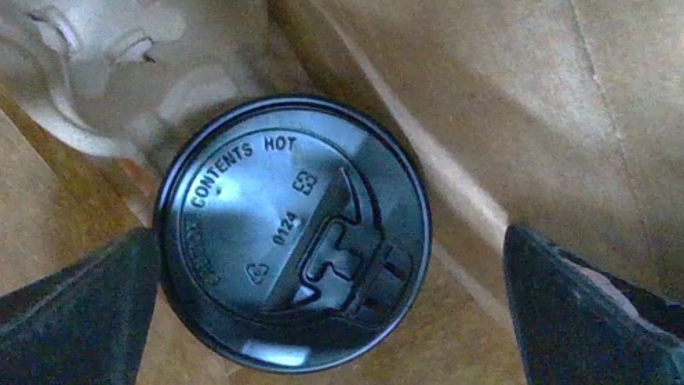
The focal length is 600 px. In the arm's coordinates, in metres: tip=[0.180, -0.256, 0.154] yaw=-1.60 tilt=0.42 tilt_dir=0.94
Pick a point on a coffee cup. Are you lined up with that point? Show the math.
Coffee cup: pixel (293, 232)
Spot straight below the gripper: (340, 211)
Error right in the image ≈ -0.011 m
Error up in the image ≈ -0.005 m
Image right, in the arm's axes = (cos(yaw), sin(yaw)) = (cos(-1.60), sin(-1.60)) = (-0.029, -1.000)
Image up, in the arm's axes = (-sin(yaw), cos(yaw)) = (1.000, -0.029)
Move = error right × image right + error up × image up = -0.011 × (-0.029, -1.000) + (-0.005) × (1.000, -0.029) = (-0.005, 0.011) m
Target = tip + move = (0.180, -0.256) + (-0.005, 0.011) = (0.175, -0.245) m
Distance to move = √((-0.005)² + 0.011²) = 0.012 m
Lined up (within 0.02 m)? 0.012 < 0.02, so yes
